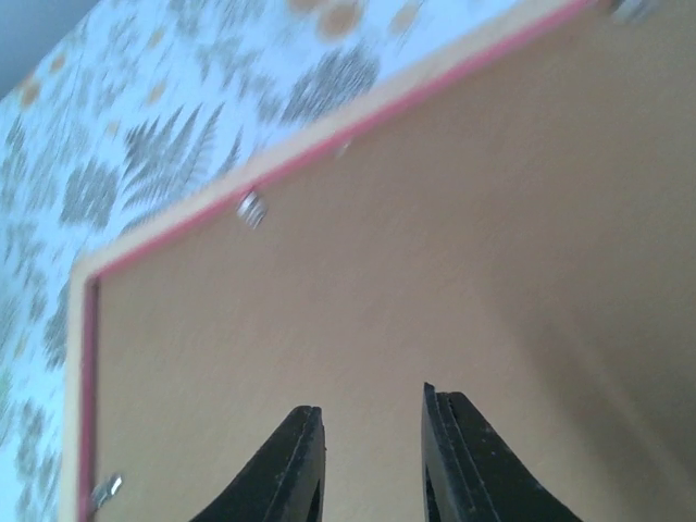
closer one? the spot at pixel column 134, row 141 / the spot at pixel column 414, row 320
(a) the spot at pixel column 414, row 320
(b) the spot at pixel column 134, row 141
(a) the spot at pixel column 414, row 320
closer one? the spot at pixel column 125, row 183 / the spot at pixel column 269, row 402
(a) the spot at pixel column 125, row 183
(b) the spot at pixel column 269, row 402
(b) the spot at pixel column 269, row 402
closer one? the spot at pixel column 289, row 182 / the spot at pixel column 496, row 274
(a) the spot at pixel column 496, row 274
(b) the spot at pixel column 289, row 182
(a) the spot at pixel column 496, row 274
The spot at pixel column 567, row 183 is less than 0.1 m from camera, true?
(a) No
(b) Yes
(a) No
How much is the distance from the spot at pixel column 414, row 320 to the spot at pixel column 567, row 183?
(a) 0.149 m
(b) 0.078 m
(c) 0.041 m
(b) 0.078 m
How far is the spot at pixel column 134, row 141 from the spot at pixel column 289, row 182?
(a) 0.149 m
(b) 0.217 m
(a) 0.149 m
